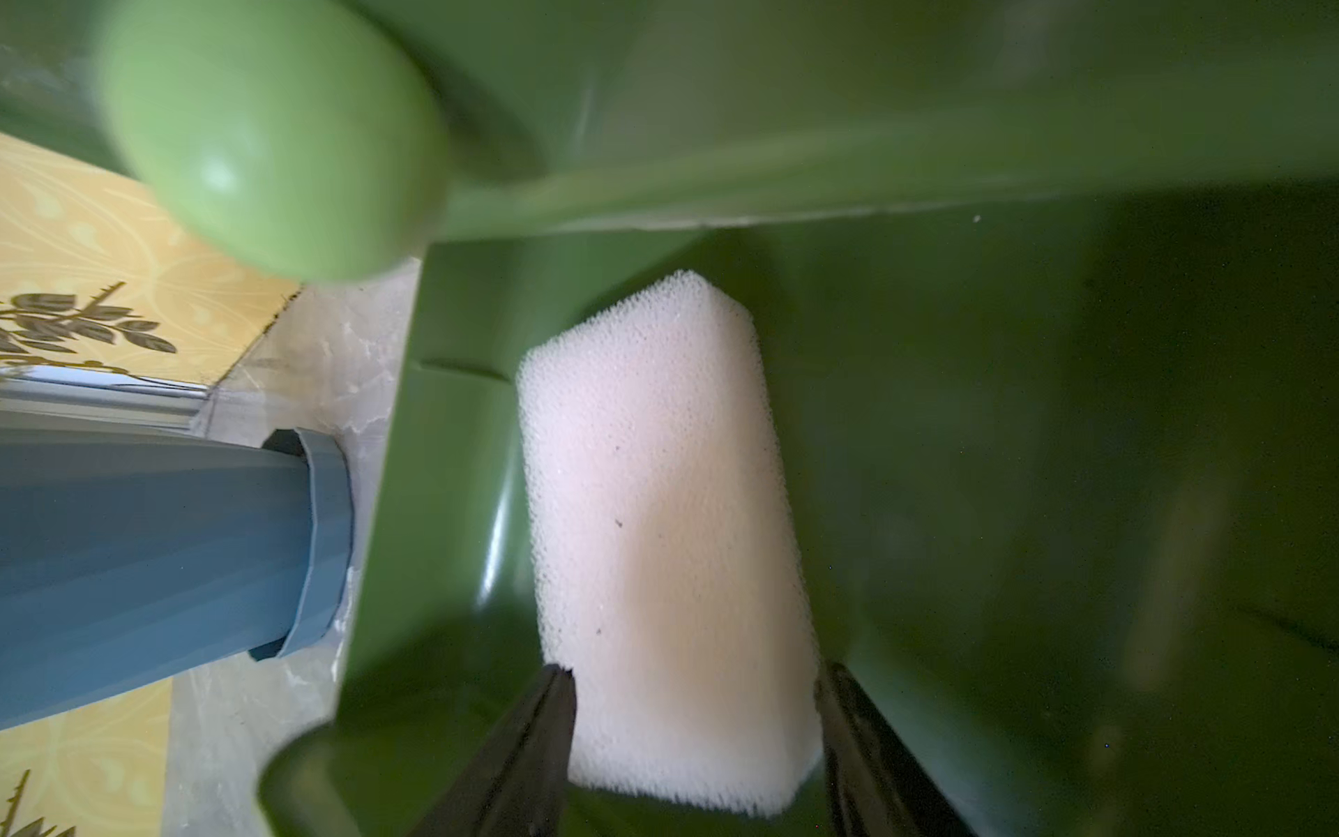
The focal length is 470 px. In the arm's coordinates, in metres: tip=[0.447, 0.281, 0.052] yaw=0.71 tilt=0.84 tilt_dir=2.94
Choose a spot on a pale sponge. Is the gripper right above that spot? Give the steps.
Pale sponge: at (667, 520)
Going straight down, the gripper lands at: (729, 665)
Offset right in the picture ≈ -0.016 m
Offset up in the picture ≈ 0.031 m
Picture right, in the arm's axes = (cos(yaw), sin(yaw)) = (cos(0.71), sin(0.71)) = (0.758, 0.652)
Picture up, in the arm's axes = (-sin(yaw), cos(yaw)) = (-0.652, 0.758)
Move = offset right * picture right + offset up * picture up = -0.016 * (0.758, 0.652) + 0.031 * (-0.652, 0.758) = (-0.032, 0.013) m
New position = tip + move = (0.447, 0.281) + (-0.032, 0.013) = (0.415, 0.294) m
Length of the move = sqrt((-0.032)^2 + 0.013^2) = 0.035 m
Lined up (within 0.02 m)? 0.035 >= 0.02, so no
